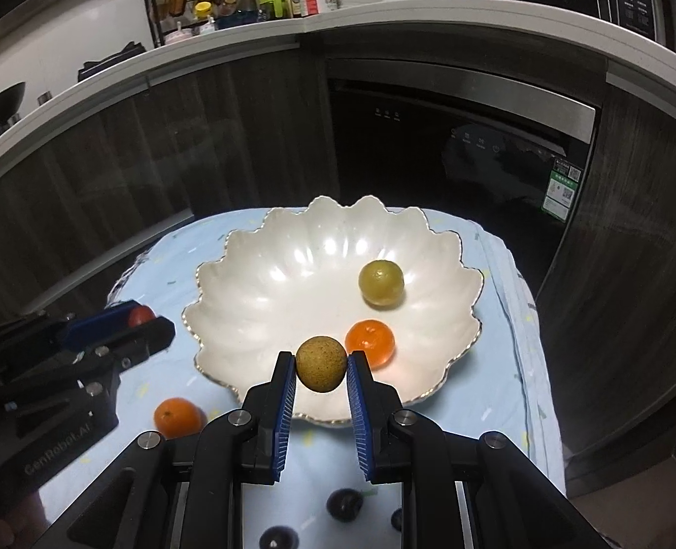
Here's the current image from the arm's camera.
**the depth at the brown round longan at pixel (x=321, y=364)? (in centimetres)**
11.0

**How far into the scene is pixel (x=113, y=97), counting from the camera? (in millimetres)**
399

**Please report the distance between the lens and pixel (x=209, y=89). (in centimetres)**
52.2

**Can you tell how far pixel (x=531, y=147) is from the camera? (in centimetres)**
33.6

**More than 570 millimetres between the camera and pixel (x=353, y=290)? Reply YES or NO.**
NO

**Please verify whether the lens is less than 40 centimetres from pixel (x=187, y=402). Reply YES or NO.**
YES

